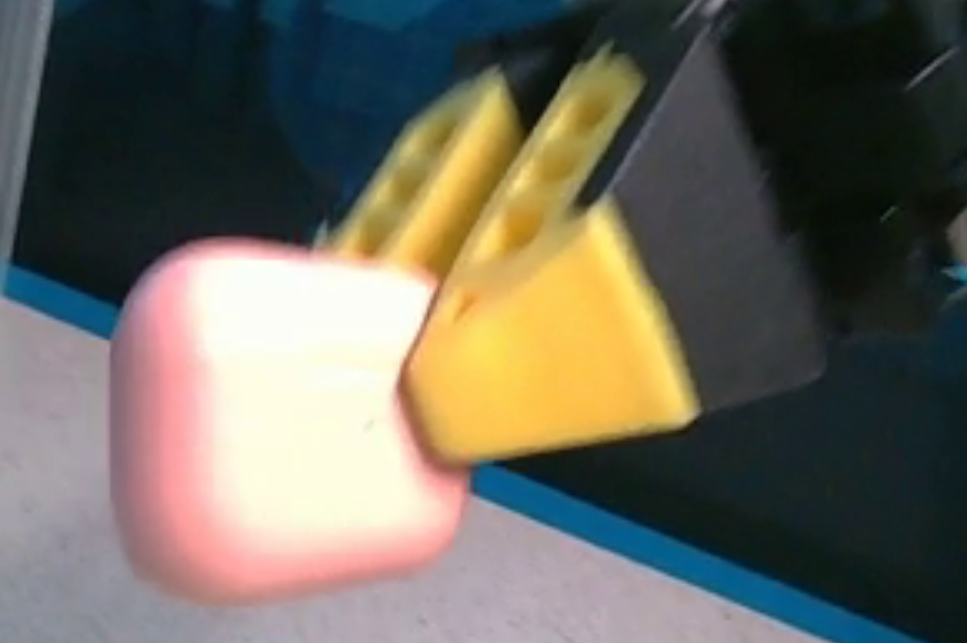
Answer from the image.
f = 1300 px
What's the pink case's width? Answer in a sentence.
Edge to edge, the pink case spans 3.8 cm.
